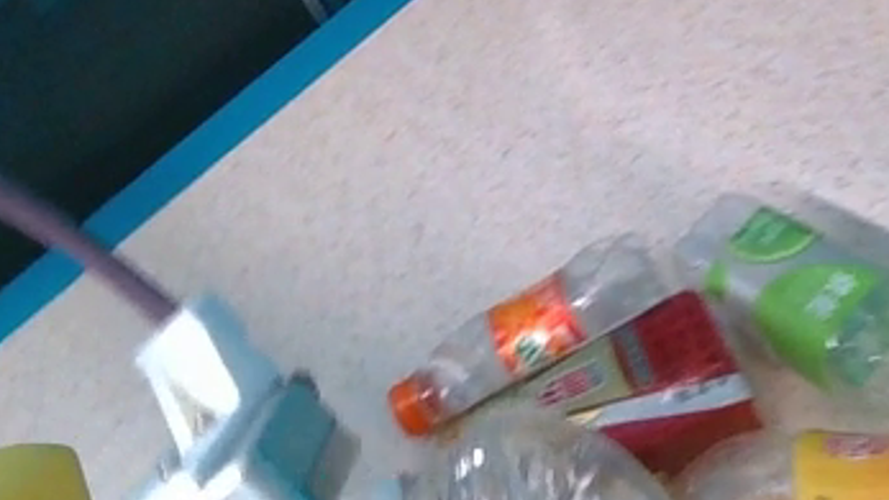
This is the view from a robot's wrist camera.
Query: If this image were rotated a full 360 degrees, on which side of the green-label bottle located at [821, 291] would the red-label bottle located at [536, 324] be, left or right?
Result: left
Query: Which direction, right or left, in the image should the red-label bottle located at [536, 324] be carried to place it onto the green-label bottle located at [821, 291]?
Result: right
